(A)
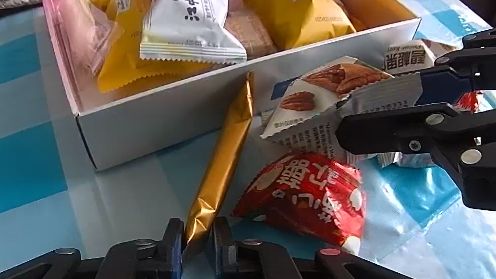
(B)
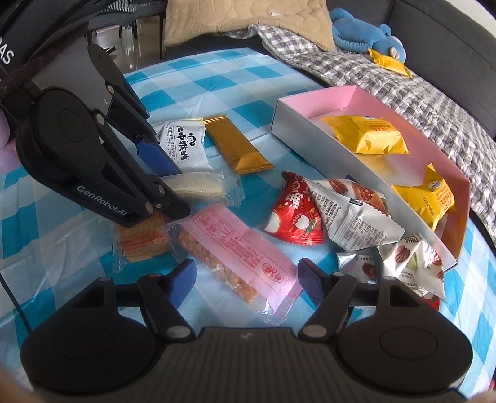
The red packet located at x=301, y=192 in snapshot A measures 0.04 m across.
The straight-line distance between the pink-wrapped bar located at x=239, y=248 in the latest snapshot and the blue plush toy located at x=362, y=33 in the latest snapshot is 0.75 m.
